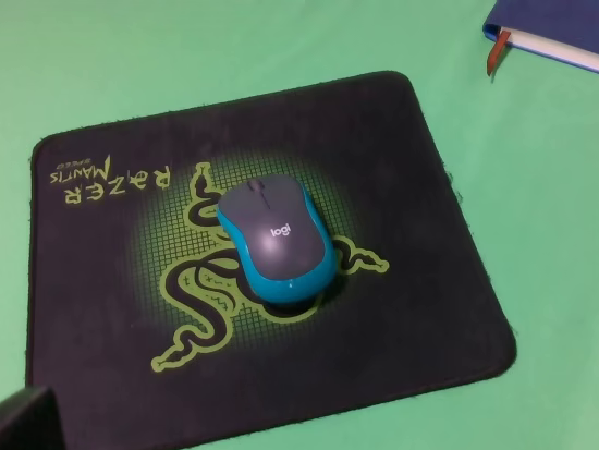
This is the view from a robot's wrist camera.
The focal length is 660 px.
**Question:** If the gripper moves 0.13 m in the direction it points, is it still short of the green snake logo at (x=191, y=300), or not?
**Answer:** yes

**Question:** Looking at the image, does the green snake logo at (x=191, y=300) sit to the right of the end effector?
**Answer:** no

